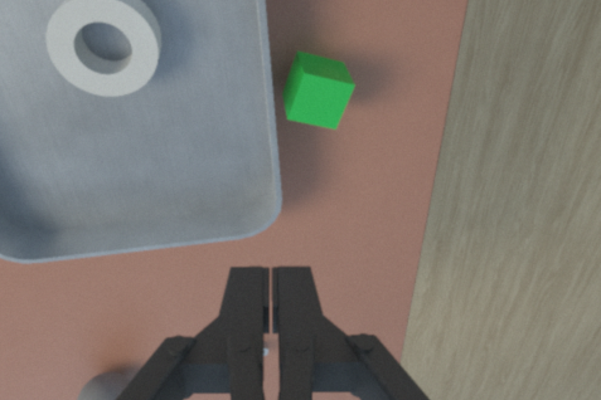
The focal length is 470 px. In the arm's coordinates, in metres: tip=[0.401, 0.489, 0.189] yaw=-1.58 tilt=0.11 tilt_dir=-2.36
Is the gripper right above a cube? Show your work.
Cube: at (316, 91)
Going straight down, the gripper lands at: (245, 37)
Offset right in the picture ≈ 0.041 m
Offset up in the picture ≈ -0.024 m
Picture right, in the arm's axes = (cos(yaw), sin(yaw)) = (cos(-1.58), sin(-1.58)) = (-0.009, -1.000)
Picture up, in the arm's axes = (-sin(yaw), cos(yaw)) = (1.000, -0.009)
Move = offset right · picture right + offset up · picture up = 0.041 · (-0.009, -1.000) + (-0.024) · (1.000, -0.009) = (-0.024, -0.041) m
Target = tip + move = (0.401, 0.489) + (-0.024, -0.041) = (0.377, 0.448) m
Distance to move = √((-0.024)² + (-0.041)²) = 0.048 m
Lined up (within 0.02 m)? 0.048 ≥ 0.02, so no
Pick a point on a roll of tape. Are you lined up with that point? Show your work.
Roll of tape: at (90, 64)
Going straight down, the gripper lands at: (245, 37)
Offset right in the picture ≈ -0.092 m
Offset up in the picture ≈ -0.008 m
Picture right, in the arm's axes = (cos(yaw), sin(yaw)) = (cos(-1.58), sin(-1.58)) = (-0.009, -1.000)
Picture up, in the arm's axes = (-sin(yaw), cos(yaw)) = (1.000, -0.009)
Move = offset right · picture right + offset up · picture up = -0.092 · (-0.009, -1.000) + (-0.008) · (1.000, -0.009) = (-0.007, 0.092) m
Target = tip + move = (0.401, 0.489) + (-0.007, 0.092) = (0.394, 0.581) m
Distance to move = √((-0.007)² + 0.092²) = 0.092 m
Lined up (within 0.02 m)? 0.092 ≥ 0.02, so no
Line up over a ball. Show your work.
Ball: at (98, 398)
Going straight down, the gripper lands at: (245, 37)
Offset right in the picture ≈ -0.153 m
Offset up in the picture ≈ -0.340 m
Picture right, in the arm's axes = (cos(yaw), sin(yaw)) = (cos(-1.58), sin(-1.58)) = (-0.009, -1.000)
Picture up, in the arm's axes = (-sin(yaw), cos(yaw)) = (1.000, -0.009)
Move = offset right · picture right + offset up · picture up = -0.153 · (-0.009, -1.000) + (-0.340) · (1.000, -0.009) = (-0.339, 0.156) m
Target = tip + move = (0.401, 0.489) + (-0.339, 0.156) = (0.062, 0.645) m
Distance to move = √((-0.339)² + 0.156²) = 0.373 m
Lined up already (within 0.02 m)? 0.373 ≥ 0.02, so no
